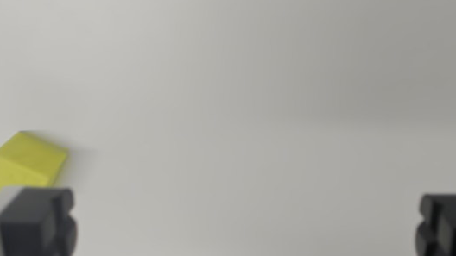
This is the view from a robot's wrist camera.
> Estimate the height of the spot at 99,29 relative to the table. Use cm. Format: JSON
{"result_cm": 0.0}
